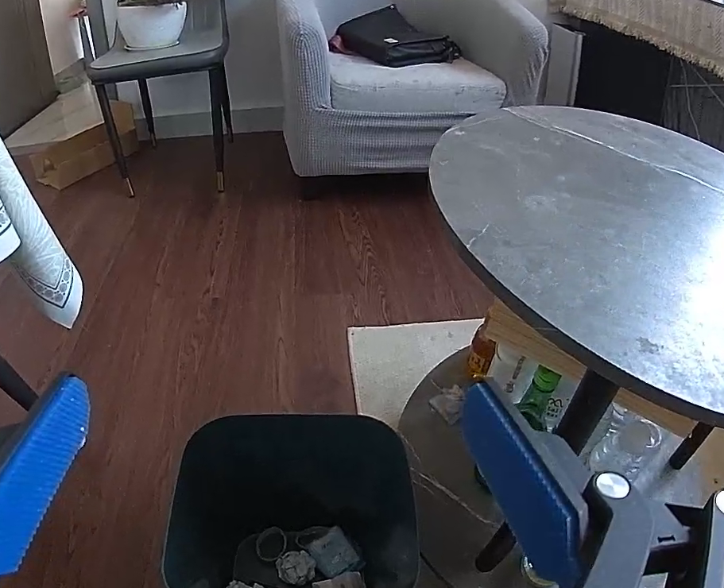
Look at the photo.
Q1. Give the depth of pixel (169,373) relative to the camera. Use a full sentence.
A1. The depth of pixel (169,373) is 868 mm.

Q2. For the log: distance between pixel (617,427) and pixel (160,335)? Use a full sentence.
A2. The distance separating pixel (617,427) and pixel (160,335) is roughly 860 mm.

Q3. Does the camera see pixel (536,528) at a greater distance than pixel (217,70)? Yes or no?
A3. No.

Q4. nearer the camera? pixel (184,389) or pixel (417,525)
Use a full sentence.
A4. The nearer to the camera, of pixel (184,389) and pixel (417,525), is pixel (417,525).

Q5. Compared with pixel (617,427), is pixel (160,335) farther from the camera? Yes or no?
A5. Yes.

